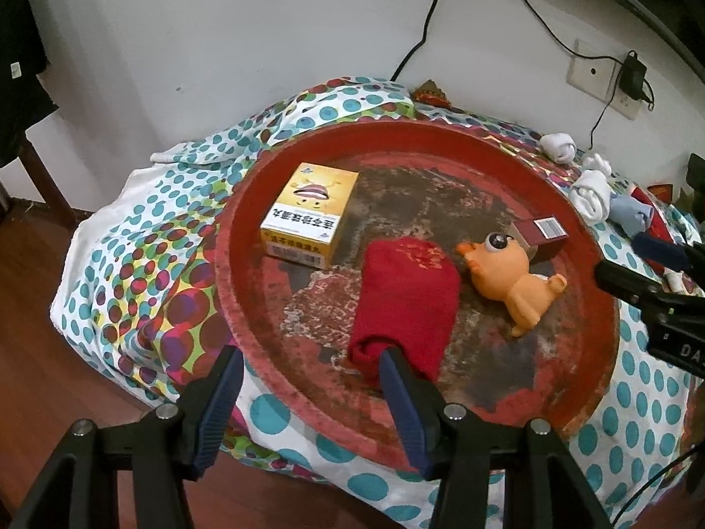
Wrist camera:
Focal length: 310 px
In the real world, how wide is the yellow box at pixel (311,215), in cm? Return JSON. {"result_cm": 5.3}
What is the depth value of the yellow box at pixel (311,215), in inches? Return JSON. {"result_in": 8.3}
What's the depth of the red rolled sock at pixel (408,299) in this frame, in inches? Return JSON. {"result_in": 5.7}
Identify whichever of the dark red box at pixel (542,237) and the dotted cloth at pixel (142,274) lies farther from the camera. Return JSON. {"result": "dotted cloth"}
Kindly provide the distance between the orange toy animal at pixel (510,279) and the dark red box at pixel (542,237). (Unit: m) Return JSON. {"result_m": 0.076}
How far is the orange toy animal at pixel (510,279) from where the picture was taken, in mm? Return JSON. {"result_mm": 166}
